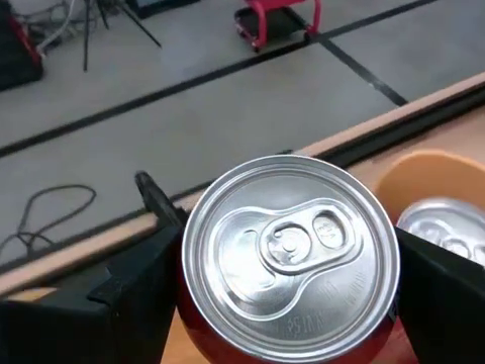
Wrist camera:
I'm trying to figure out how much farther back the spot at 273,37 is than the red soda can at 290,265. Any idea in centimetres? Format: JSON
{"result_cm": 204.1}
Please report the distance between the lens and the spot at 394,169. Use centimetres. Format: JSON
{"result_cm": 19.5}
Work out how far the red soda can at 290,265 is from the spot at 320,258. Use centimetres. Format: JSON
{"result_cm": 0.8}
